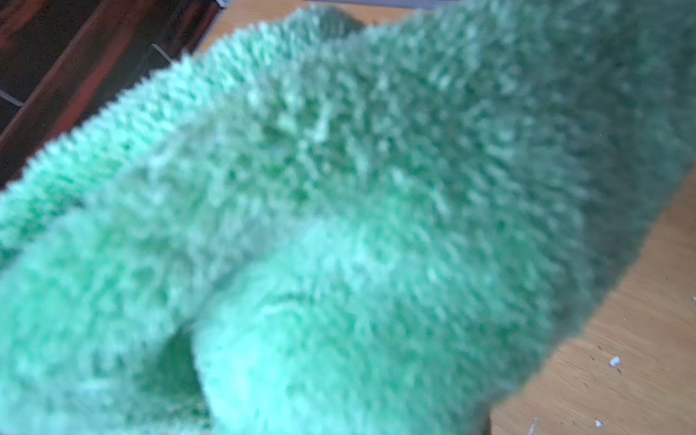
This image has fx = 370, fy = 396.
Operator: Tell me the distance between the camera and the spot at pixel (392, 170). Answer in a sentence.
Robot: Looking through the camera, the spot at pixel (392, 170) is about 4.9cm away.
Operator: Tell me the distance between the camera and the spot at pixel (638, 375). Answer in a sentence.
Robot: Looking through the camera, the spot at pixel (638, 375) is about 31.4cm away.
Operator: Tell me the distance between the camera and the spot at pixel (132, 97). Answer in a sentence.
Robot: Looking through the camera, the spot at pixel (132, 97) is about 5.5cm away.
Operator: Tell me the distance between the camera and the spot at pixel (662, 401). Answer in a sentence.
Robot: Looking through the camera, the spot at pixel (662, 401) is about 30.6cm away.
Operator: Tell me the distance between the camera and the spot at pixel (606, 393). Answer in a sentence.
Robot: Looking through the camera, the spot at pixel (606, 393) is about 31.8cm away.
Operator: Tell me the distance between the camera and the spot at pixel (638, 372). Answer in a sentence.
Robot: Looking through the camera, the spot at pixel (638, 372) is about 31.5cm away.
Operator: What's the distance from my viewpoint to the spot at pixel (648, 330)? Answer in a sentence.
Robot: Relative to the camera, the spot at pixel (648, 330) sits at a depth of 32.1cm.
